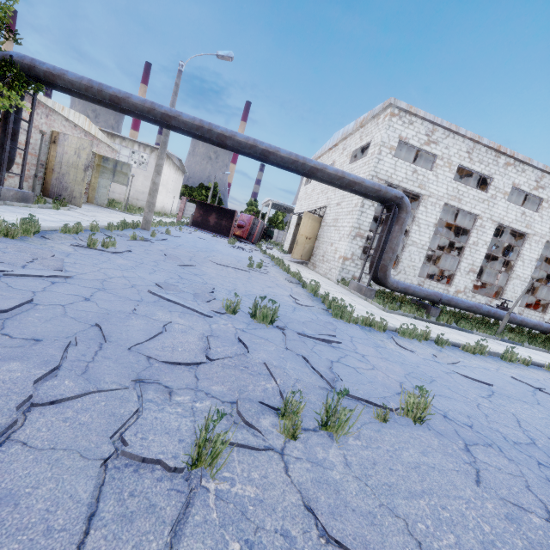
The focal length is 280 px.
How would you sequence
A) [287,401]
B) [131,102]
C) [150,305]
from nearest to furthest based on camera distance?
[287,401] → [150,305] → [131,102]

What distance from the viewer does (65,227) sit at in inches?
325

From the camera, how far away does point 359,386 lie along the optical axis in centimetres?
385

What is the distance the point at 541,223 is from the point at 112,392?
27158mm

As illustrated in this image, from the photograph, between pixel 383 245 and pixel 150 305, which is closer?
pixel 150 305

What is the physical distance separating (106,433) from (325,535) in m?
1.61

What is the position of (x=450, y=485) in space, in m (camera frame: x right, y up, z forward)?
(1.52, -1.82, 2.38)

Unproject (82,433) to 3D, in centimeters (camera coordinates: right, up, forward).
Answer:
(-133, -109, 189)

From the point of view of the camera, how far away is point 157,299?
504 centimetres

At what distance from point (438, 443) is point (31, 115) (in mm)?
16272

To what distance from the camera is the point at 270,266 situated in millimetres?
15156

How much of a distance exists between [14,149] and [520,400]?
17997 mm

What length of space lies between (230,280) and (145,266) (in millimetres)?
2472

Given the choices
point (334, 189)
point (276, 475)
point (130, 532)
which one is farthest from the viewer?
point (334, 189)

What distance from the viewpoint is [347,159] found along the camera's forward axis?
21.4m

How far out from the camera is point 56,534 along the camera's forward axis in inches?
52.2

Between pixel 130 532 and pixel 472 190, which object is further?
pixel 472 190

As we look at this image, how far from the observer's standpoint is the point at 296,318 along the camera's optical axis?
6477 mm

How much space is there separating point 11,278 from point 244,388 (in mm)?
3989

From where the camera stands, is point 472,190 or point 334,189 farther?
point 334,189

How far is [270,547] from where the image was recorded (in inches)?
60.9

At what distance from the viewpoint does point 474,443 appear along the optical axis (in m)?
3.32

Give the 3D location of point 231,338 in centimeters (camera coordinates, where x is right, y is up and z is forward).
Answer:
(-68, -99, 429)
